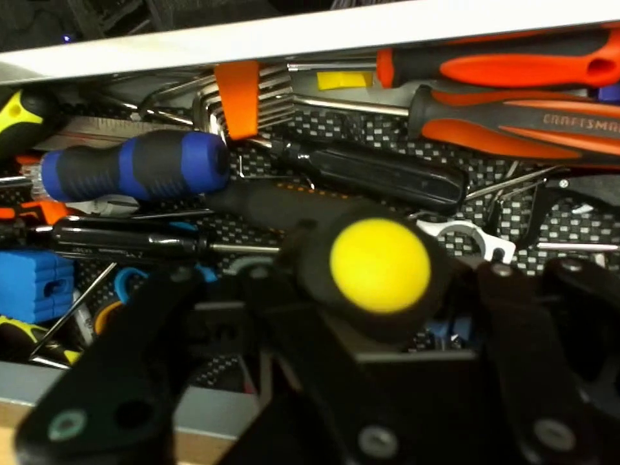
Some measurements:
Operator: Which is farther out, the spot at column 186, row 322 or the spot at column 290, row 205?
Robot: The spot at column 290, row 205.
Operator: depth from camera for the spot at column 531, row 414
Robot: About 7.3 centimetres.
Operator: From where this photo was taken, how far away is the spot at column 188, row 121?
Robot: About 30.4 centimetres.
